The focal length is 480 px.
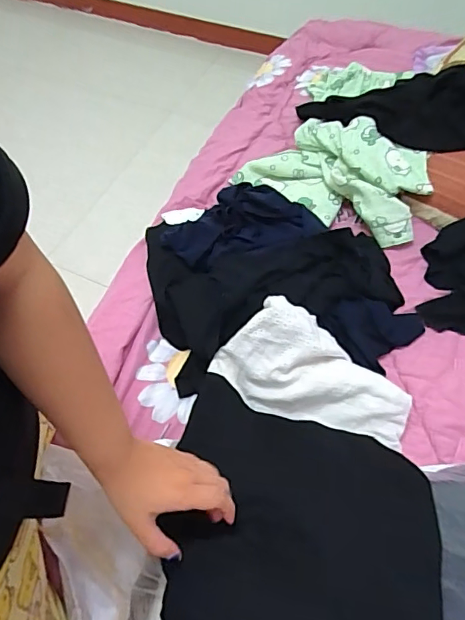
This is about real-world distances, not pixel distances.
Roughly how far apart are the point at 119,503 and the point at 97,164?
1.615 m

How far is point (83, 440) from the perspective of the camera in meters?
0.433

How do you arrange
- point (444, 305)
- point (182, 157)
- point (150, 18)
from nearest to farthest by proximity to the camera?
point (444, 305), point (182, 157), point (150, 18)

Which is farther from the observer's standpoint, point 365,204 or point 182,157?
point 182,157

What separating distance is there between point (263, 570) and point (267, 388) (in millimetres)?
233

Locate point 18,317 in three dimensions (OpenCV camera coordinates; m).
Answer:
(-0.164, 0.004, 0.366)

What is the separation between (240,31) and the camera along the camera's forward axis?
6.078ft

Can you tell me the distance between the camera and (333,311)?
0.725 meters

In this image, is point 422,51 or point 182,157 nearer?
point 422,51

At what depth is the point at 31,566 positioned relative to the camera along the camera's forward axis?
0.528 metres

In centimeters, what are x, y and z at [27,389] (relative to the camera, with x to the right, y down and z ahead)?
(-17.1, 6.5, 40.6)

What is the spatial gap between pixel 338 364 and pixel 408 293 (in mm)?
218

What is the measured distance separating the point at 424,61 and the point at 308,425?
3.024 ft

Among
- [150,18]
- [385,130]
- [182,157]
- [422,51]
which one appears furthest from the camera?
[150,18]

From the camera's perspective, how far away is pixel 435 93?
0.854m

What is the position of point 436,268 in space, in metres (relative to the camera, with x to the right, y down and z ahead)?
(0.338, -0.072, 0.811)

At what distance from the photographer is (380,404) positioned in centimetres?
67.2

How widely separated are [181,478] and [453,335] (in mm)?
506

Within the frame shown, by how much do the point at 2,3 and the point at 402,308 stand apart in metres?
2.457

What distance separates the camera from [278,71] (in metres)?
1.115

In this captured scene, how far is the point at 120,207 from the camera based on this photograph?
168.5 cm

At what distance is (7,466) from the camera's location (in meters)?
0.378

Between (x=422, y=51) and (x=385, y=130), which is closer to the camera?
(x=385, y=130)
